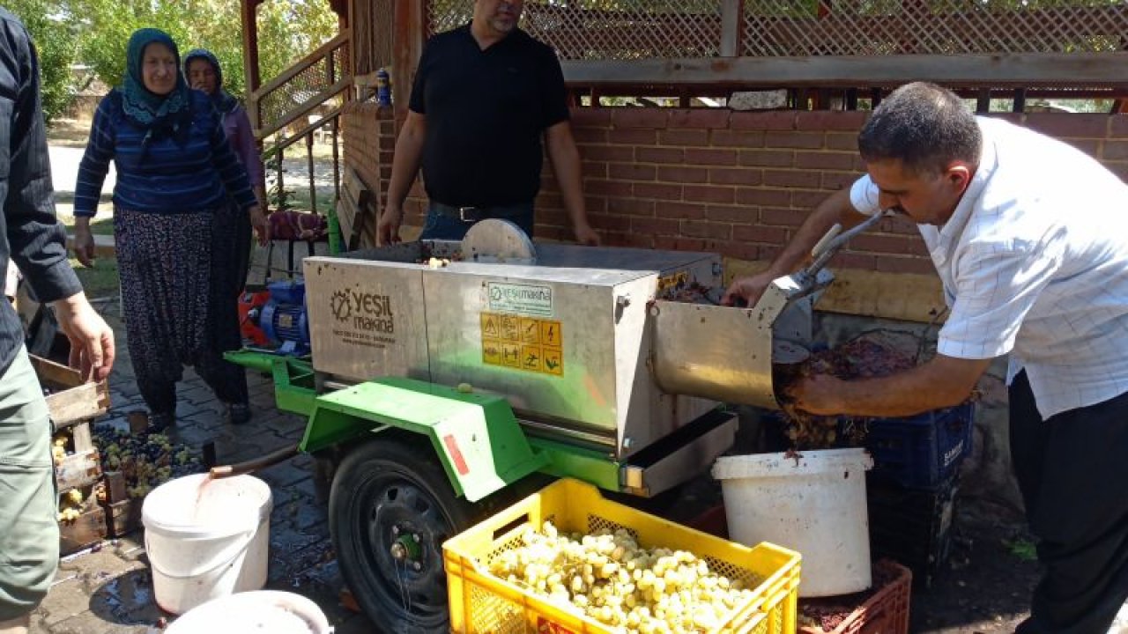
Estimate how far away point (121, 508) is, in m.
4.31
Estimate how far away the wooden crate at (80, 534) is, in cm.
419.1
